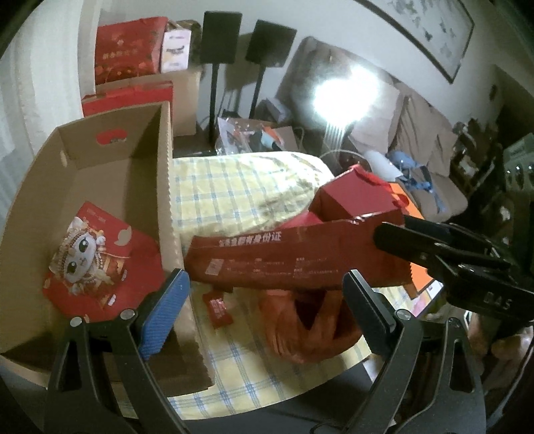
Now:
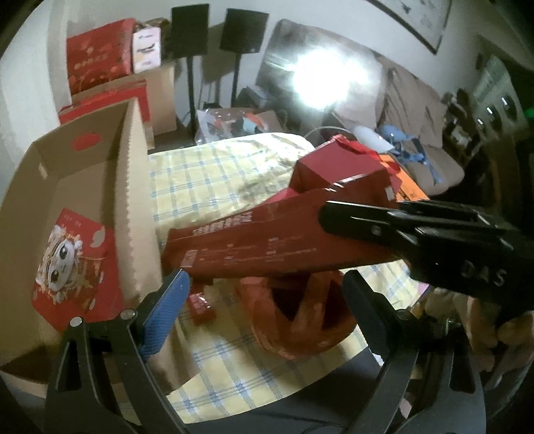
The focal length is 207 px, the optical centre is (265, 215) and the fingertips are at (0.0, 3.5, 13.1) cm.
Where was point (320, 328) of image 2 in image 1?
[332, 337]
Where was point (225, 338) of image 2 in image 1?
[239, 341]
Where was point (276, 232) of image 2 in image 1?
[303, 253]
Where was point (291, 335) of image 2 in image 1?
[306, 343]
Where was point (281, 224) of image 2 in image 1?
[308, 247]
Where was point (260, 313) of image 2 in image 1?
[283, 321]
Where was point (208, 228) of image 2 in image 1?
[236, 241]
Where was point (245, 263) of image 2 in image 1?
[272, 277]
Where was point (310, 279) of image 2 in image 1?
[326, 295]
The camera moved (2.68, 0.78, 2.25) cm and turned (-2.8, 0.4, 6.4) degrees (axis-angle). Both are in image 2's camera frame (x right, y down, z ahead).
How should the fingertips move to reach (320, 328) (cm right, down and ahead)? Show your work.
In image 1: (332, 337)
Lens distortion: too large to triangulate
Depth by eye ≈ 13.1 cm
Right of the camera ≈ 4.1 cm
Down from the camera ≈ 8.2 cm
From the fingertips = (right, down, depth) − fingertips = (4.1, 8.2, 13.1) − (0.0, 3.5, 13.1) = (4.1, 4.7, 0.0) cm
Would closing now pinch that exact spot? no
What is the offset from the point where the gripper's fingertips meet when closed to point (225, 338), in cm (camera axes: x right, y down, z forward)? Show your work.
In image 1: (239, 341)
Lens distortion: too large to triangulate
Depth by eye ≈ 18.6 cm
Right of the camera ≈ -4.2 cm
Down from the camera ≈ 12.8 cm
From the fingertips = (right, down, depth) − fingertips = (-4.2, 12.8, 18.6) − (0.0, 3.5, 13.1) = (-4.2, 9.3, 5.5) cm
Would closing now pinch that exact spot? no
